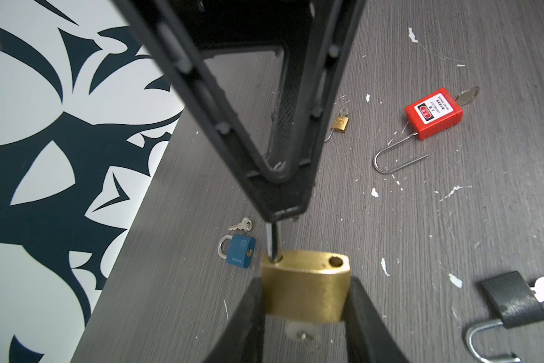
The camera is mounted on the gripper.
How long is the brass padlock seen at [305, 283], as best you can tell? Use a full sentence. The estimate for the length of the brass padlock seen at [305, 283] is 3.4 centimeters.
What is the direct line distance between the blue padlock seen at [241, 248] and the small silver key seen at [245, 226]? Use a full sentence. The vector from the blue padlock seen at [241, 248] to the small silver key seen at [245, 226] has a length of 3.5 centimeters.
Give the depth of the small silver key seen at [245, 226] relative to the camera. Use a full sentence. The z-distance from the camera to the small silver key seen at [245, 226] is 32.4 centimeters.
